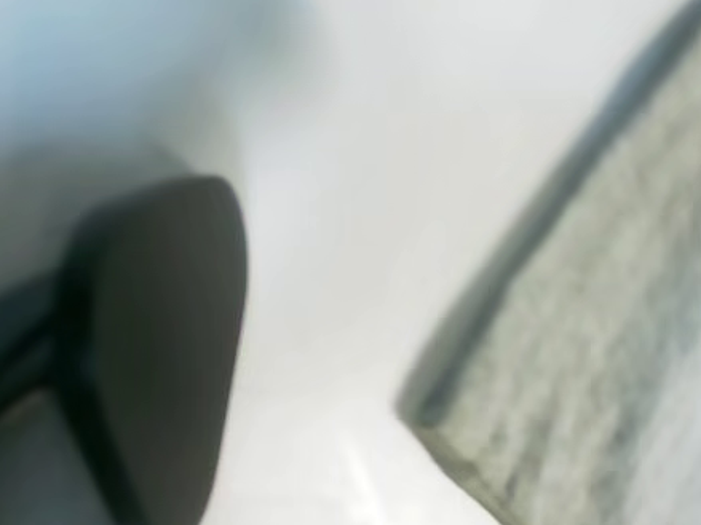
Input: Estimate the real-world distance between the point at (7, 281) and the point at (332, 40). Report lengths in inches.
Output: about 2.2 inches
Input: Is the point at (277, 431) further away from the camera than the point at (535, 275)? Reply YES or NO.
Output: NO
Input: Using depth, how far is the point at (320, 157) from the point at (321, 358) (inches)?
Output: about 1.2 inches
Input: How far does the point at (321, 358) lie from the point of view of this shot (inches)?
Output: about 5.3 inches
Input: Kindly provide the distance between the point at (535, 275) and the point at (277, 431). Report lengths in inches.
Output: about 2.2 inches
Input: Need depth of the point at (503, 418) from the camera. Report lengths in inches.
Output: about 6.1 inches
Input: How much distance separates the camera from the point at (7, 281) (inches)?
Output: about 4.4 inches
